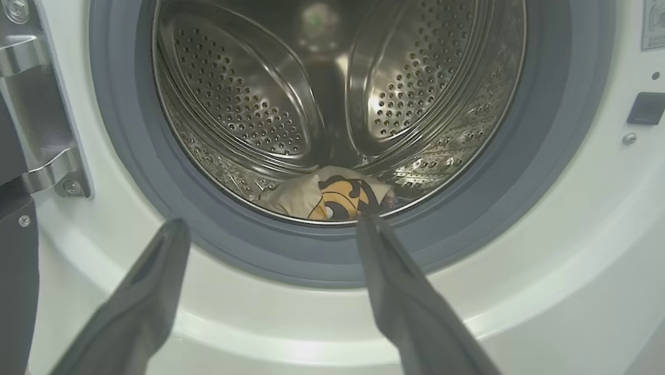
(1) how far is it the spot at pixel (633, 367) to the spot at pixel (59, 329)
Measure in cm. Format: JSON
Solution: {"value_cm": 51.6}
(2) Give the depth of the spot at pixel (490, 337) relative to the camera. Measure in cm. Format: JSON
Solution: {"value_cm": 35.5}
(3) Which is further off, the spot at pixel (59, 329) or the spot at pixel (78, 61)? Format: JSON
Solution: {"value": "spot at pixel (59, 329)"}
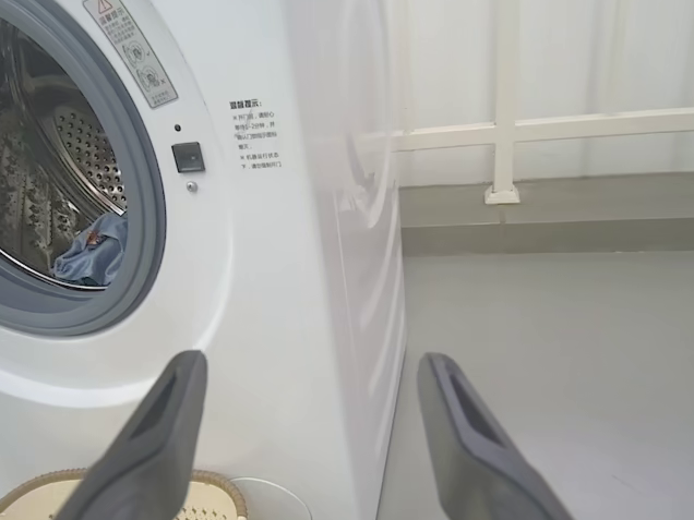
(4) how far is it the spot at pixel (132, 301) to the spot at pixel (617, 89)
Measure in cm. Format: JSON
Solution: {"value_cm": 100.6}
(5) Give the depth of the spot at pixel (237, 291) relative to the camera. Measure in cm. Format: JSON
Solution: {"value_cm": 41.0}
(6) Which is further off, the spot at pixel (617, 89) or the spot at pixel (267, 354)? Format: JSON
Solution: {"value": "spot at pixel (617, 89)"}
